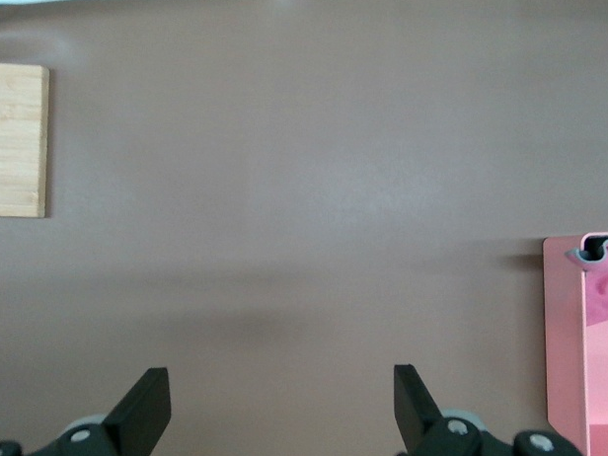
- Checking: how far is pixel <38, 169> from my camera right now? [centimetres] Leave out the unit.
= 60.4
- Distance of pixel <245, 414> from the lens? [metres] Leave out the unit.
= 0.611
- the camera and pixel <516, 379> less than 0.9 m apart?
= Yes.
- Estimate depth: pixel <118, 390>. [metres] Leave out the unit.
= 0.616
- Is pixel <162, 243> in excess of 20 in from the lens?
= Yes.
